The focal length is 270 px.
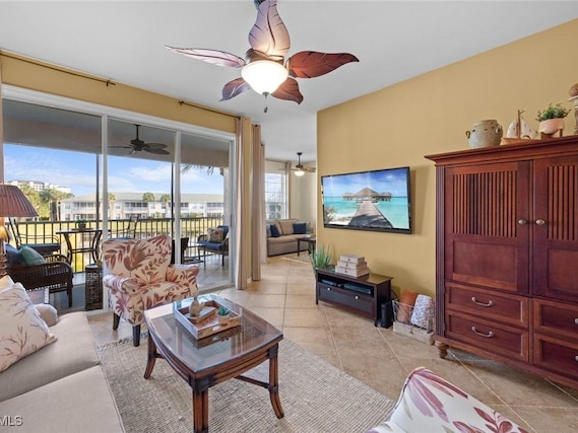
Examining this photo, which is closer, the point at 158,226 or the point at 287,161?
the point at 158,226

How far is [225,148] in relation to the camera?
4.29 meters

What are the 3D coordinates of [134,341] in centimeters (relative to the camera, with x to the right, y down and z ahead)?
(-137, 110, 228)

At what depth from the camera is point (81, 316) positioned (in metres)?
1.80

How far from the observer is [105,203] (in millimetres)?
3032

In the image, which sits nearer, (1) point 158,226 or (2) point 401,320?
(2) point 401,320

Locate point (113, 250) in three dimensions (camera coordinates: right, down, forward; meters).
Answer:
(-1.79, 0.35, 2.61)

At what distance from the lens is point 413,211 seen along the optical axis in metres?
3.00

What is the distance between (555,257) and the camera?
5.85ft

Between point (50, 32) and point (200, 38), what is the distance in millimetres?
1224

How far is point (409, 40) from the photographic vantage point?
2.31 metres

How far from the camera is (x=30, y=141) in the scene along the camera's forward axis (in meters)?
2.65

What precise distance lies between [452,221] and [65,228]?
4.18 meters

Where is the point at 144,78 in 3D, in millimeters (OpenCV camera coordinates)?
(-1628, -1554, 2910)

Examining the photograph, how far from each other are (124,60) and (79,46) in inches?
13.9

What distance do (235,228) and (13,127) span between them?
278 cm

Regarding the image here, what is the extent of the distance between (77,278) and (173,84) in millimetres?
2916

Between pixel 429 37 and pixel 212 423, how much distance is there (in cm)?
324

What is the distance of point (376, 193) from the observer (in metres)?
3.23

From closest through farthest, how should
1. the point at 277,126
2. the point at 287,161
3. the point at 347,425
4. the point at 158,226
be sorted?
1. the point at 347,425
2. the point at 158,226
3. the point at 277,126
4. the point at 287,161

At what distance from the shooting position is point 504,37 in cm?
232

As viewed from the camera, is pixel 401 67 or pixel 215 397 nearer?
pixel 215 397

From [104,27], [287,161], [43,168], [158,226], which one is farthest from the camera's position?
[287,161]
